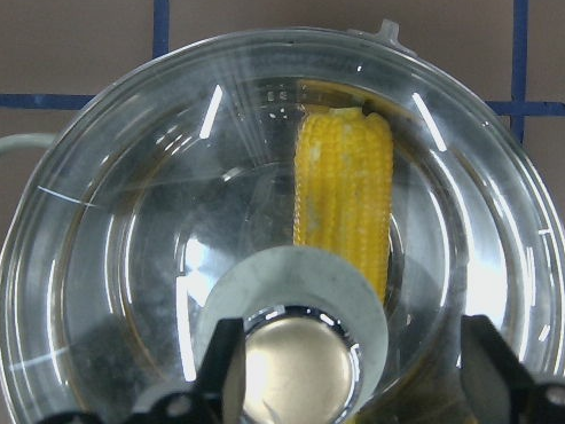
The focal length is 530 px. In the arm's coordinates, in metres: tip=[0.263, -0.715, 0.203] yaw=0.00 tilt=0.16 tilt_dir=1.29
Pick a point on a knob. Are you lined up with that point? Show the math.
Knob: pixel (298, 366)
Where the gripper would land: (349, 337)
Offset right in the image ≈ -0.016 m
Offset up in the image ≈ -0.008 m
Image right, in the arm's axes = (cos(yaw), sin(yaw)) = (cos(0.00), sin(0.00)) = (1.000, 0.000)
Image up, in the arm's axes = (-sin(yaw), cos(yaw)) = (0.000, 1.000)
Move = offset right * image right + offset up * image up = -0.016 * (1.000, 0.000) + (-0.008) * (0.000, 1.000) = (-0.016, -0.008) m
New position = tip + move = (0.263, -0.715) + (-0.016, -0.008) = (0.247, -0.723) m
Length of the move = sqrt((-0.016)^2 + (-0.008)^2) = 0.018 m
Lined up (within 0.02 m)? 0.018 < 0.02, so yes
